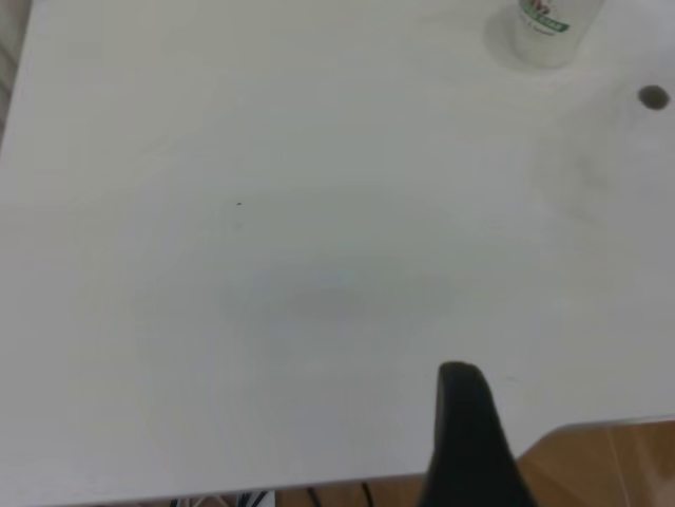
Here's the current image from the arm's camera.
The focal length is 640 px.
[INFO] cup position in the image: (548, 26)
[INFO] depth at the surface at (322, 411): 47 cm
